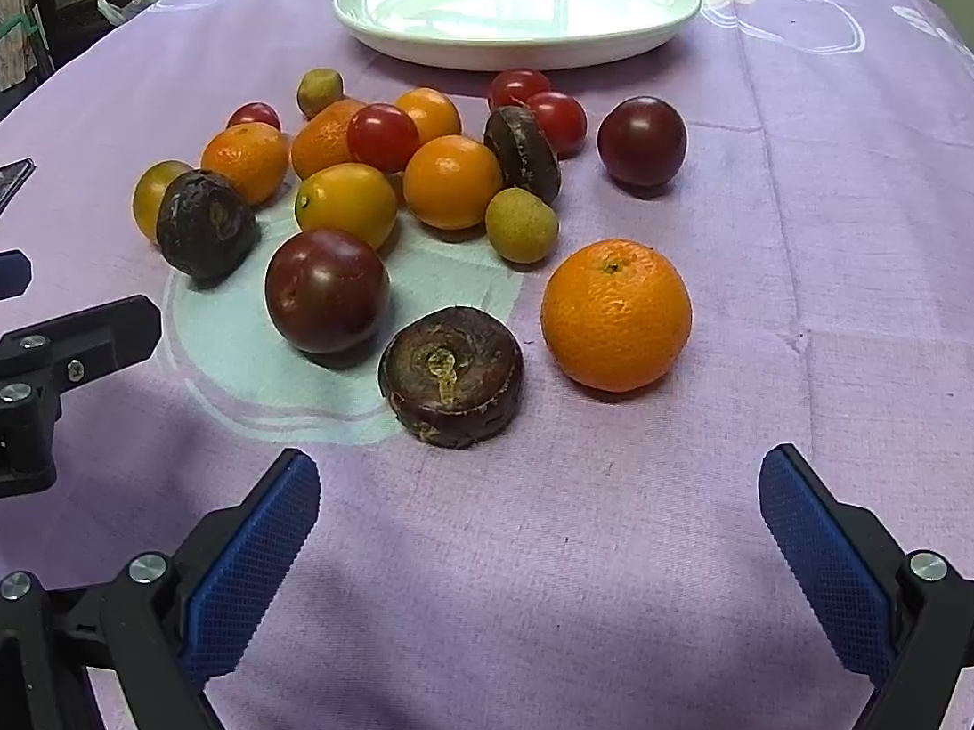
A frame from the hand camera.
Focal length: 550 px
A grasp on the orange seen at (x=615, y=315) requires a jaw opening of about 4.3 cm.
